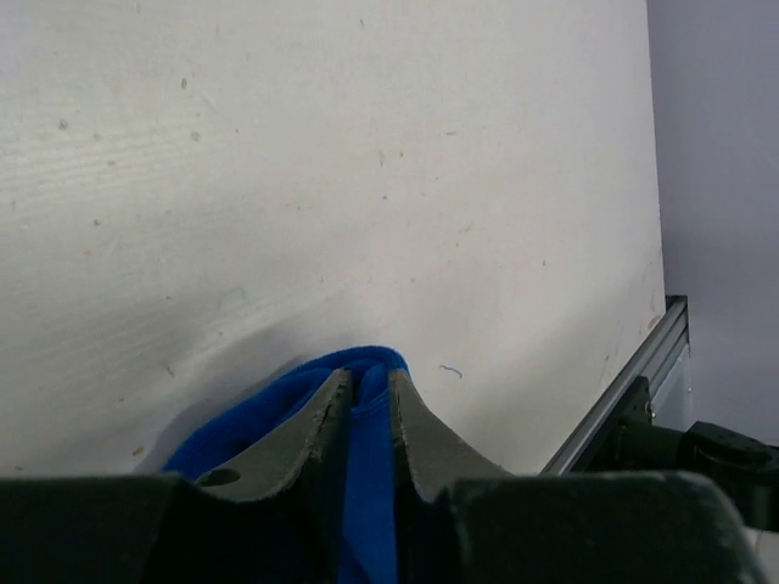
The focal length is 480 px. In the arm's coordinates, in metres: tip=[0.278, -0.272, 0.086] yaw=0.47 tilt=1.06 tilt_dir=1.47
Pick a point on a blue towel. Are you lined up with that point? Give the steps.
Blue towel: pixel (369, 562)
Where the gripper would land, going straight down: (258, 351)
Offset right in the image ~ 0.028 m
Offset up in the image ~ -0.085 m
Image right, in the arm's axes = (cos(yaw), sin(yaw)) = (cos(0.47), sin(0.47)) = (0.892, 0.453)
Image up, in the arm's axes = (-sin(yaw), cos(yaw)) = (-0.453, 0.892)
Move = offset right * image right + offset up * image up = 0.028 * (0.892, 0.453) + (-0.085) * (-0.453, 0.892) = (0.063, -0.063) m
Goal = tip + move = (0.278, -0.272) + (0.063, -0.063) = (0.341, -0.335) m
Distance to move = sqrt(0.063**2 + (-0.063)**2) = 0.089 m
Lined up (within 0.02 m)? 0.089 >= 0.02, so no
